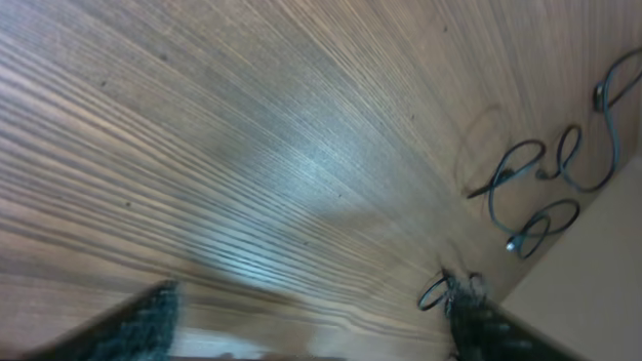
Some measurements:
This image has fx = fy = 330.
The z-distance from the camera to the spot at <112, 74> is 206 mm.
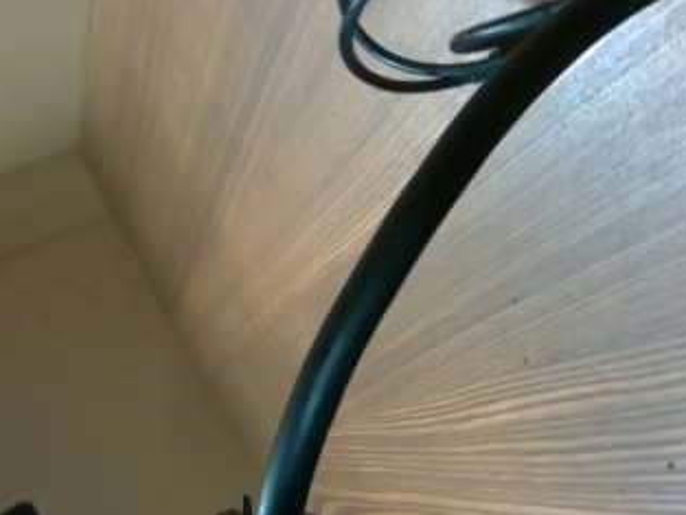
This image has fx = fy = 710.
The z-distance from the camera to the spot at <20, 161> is 919 mm.
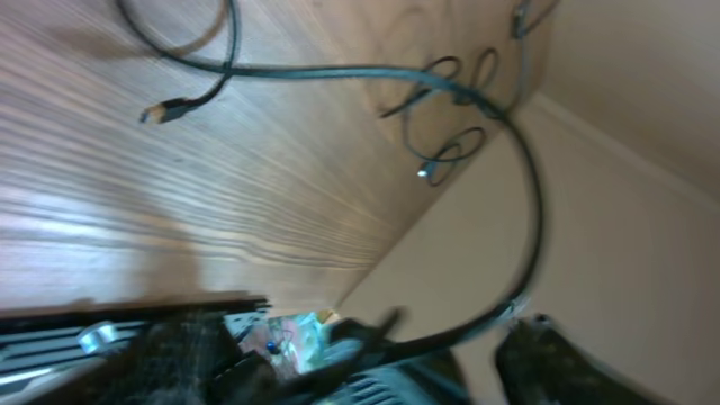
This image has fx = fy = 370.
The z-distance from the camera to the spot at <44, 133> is 234 mm.
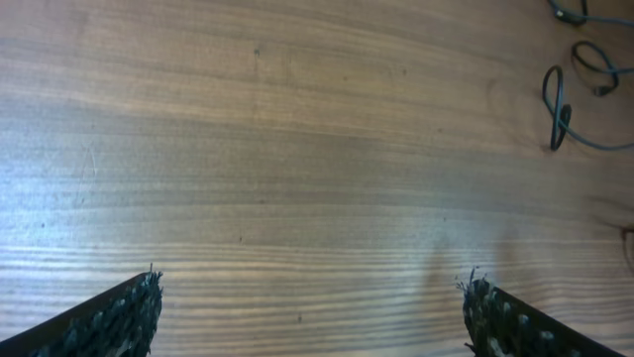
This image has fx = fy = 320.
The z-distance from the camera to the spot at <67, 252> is 251 mm.
